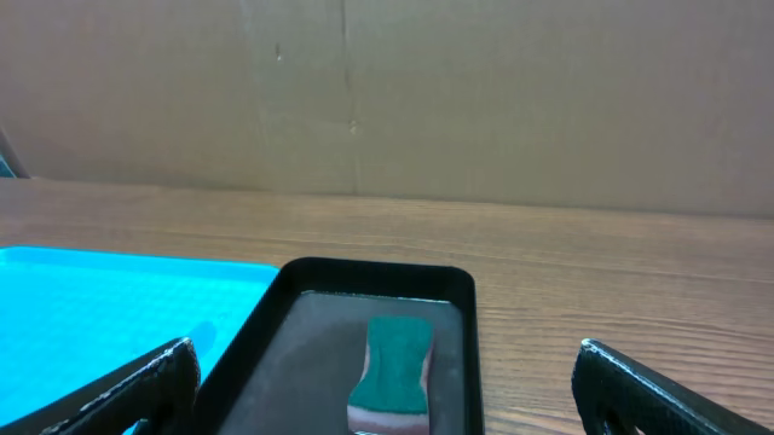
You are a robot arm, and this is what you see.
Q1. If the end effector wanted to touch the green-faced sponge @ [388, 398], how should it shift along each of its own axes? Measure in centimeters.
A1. Right 0.3 centimeters, down 15.0 centimeters, forward 11.7 centimeters.

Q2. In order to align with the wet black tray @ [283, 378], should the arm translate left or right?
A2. Left.

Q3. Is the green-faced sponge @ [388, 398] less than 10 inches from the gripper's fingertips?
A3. Yes.

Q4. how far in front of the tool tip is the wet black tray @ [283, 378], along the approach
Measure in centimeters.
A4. 15.7 centimeters.

